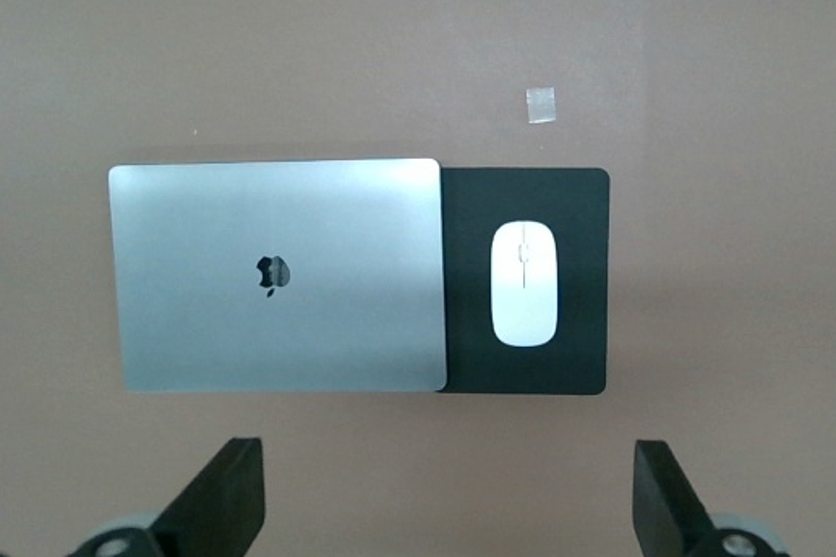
how far forward must the claw go to be level with the laptop @ (274, 276)
I need it in centimeters.
It's 39.7 cm.
To reach the mouse @ (522, 243), how far do I go left or right, up or down, forward or back? I need it in centimeters.
3.9 cm right, 0.4 cm up and 40.0 cm forward to reach the mouse @ (522, 243).
State the lateral offset of the laptop @ (274, 276) with respect to the gripper tips. I need it in centimeters.
From here, 18.3 cm left.
